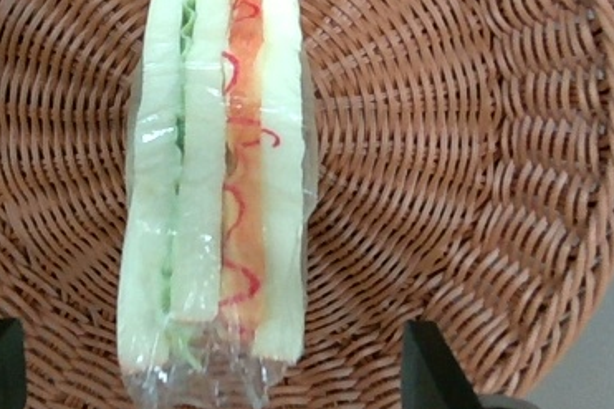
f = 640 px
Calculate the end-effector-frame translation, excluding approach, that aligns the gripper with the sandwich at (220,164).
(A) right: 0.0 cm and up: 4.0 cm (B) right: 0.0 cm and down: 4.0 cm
A
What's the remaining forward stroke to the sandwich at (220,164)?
1.5 cm.
